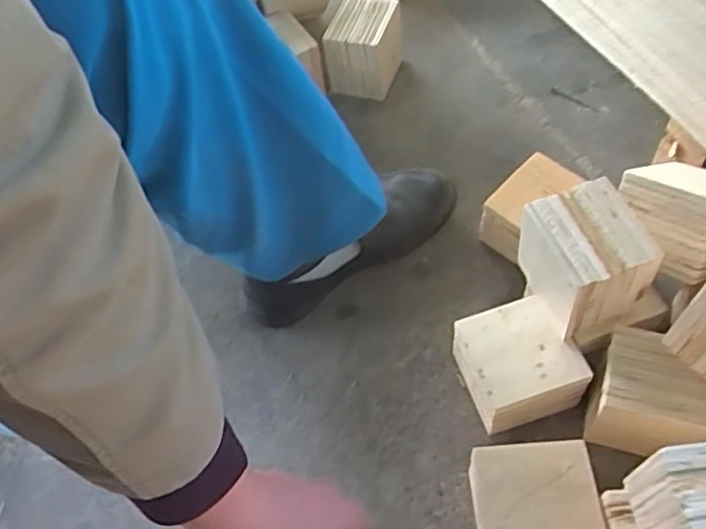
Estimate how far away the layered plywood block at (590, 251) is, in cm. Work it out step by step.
Edges: (574, 186), (630, 325)
True span ≈ 13.5 cm
Apparent span = √((630 − 574)² + (325 − 186)²) = 150 px
Focal length ≈ 640 px
Distance = focal length × true span ÷ apparent span = 640 × 13.5 ÷ 150 = 57.6 cm
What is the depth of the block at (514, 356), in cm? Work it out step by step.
Edges: (466, 387), (578, 348)
True span ≈ 11.7 cm
Apparent span = √((578 − 466)² + (387 − 348)²) = 119 px
Distance = focal length × true span ÷ apparent span = 640 × 11.7 ÷ 119 = 62.9 cm
